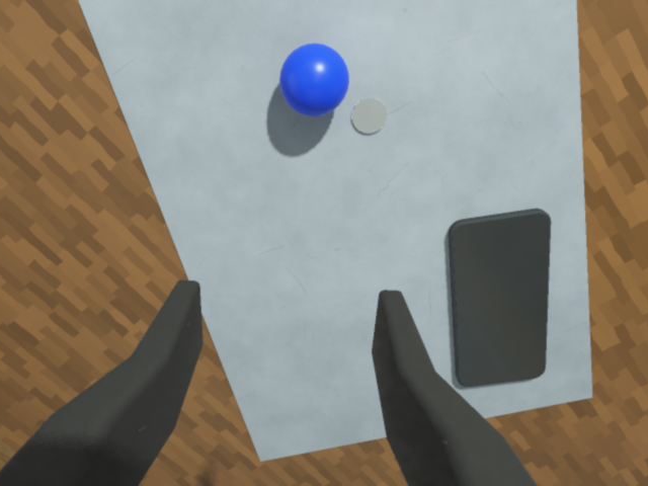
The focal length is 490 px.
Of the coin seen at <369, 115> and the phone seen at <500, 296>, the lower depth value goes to the coin.
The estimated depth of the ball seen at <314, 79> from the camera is 0.282 m.
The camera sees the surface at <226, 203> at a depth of 0.354 m.
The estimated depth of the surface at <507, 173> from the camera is 0.353 m.
